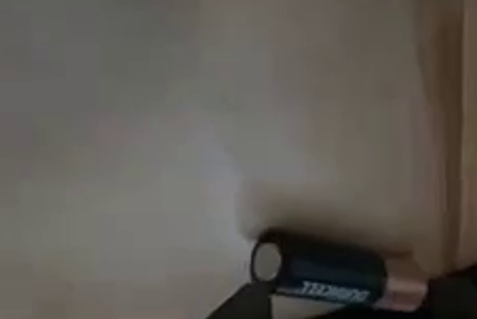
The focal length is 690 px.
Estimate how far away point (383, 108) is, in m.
0.127
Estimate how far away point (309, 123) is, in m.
0.125
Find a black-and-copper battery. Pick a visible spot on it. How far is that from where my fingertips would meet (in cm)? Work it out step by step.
Where the fingertips would meet: at (341, 309), depth ≈ 10.9 cm
Black-and-copper battery: at (313, 269), depth ≈ 15.7 cm
Ahead = object depth - fingertip depth = 15.7 - 10.9 = 4.8 cm
Right of the fingertips ≈ -0.2 cm
Down from the fingertips ≈ -0.1 cm
Straight-line distance = √(ahead² + right² + down²) = √(4.8² + (-0.2)² + (-0.1)²) = 4.8 cm
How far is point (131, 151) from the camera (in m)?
0.120
